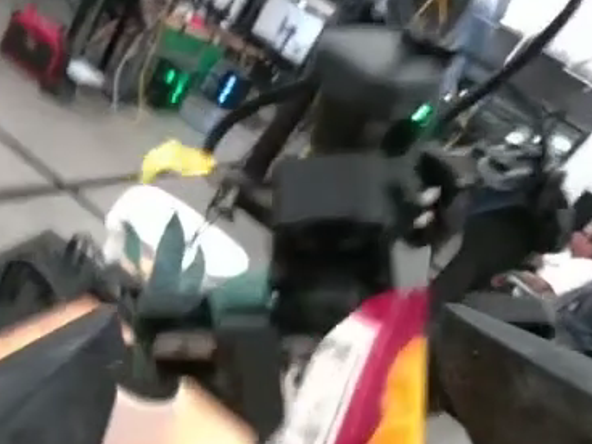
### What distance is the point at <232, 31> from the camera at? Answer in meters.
Roughly 5.261 m.

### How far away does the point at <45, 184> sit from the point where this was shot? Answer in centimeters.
Roughly 264.4 cm.

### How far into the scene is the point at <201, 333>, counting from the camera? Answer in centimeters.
Roughly 25.1 cm.

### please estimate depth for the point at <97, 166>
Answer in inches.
Roughly 125.6 in.

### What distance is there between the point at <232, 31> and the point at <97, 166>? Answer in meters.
Roughly 2.658 m.

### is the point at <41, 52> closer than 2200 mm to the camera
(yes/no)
No.

